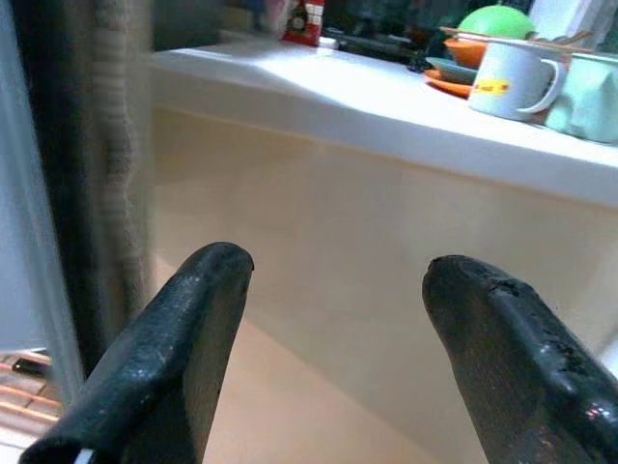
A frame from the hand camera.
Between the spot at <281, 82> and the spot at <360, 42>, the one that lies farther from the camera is the spot at <360, 42>.
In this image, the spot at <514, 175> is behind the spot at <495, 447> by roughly 264 millimetres.
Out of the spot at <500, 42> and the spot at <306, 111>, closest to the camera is the spot at <306, 111>.
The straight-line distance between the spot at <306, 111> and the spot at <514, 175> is 186 millimetres.
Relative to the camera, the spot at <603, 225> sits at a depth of 352 millimetres.
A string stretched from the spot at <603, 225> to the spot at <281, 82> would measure 322 millimetres.
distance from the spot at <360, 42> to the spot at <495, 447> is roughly 963 millimetres
